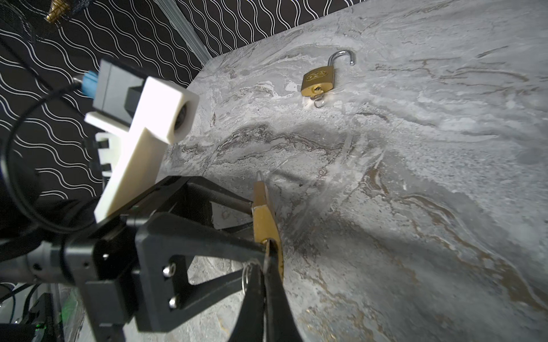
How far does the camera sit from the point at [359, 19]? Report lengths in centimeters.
34.9 centimeters
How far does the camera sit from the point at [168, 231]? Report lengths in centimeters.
10.3 centimeters
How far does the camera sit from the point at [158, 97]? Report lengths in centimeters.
10.5 centimeters
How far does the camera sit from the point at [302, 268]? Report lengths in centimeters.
17.4 centimeters
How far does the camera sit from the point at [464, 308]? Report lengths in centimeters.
11.7 centimeters
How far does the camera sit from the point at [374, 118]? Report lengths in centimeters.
22.1 centimeters
